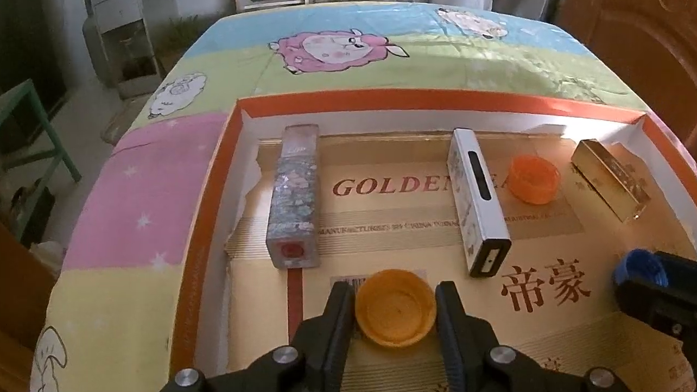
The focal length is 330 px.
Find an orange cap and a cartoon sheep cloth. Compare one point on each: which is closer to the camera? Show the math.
Orange cap: pixel (395, 305), depth ≈ 11.8 cm
Cartoon sheep cloth: pixel (305, 52), depth ≈ 28.1 cm
Comparison: 11.8 < 28.1
Closer: orange cap
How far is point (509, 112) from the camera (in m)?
0.199
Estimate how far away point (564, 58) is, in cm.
34.5
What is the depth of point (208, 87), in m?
0.237
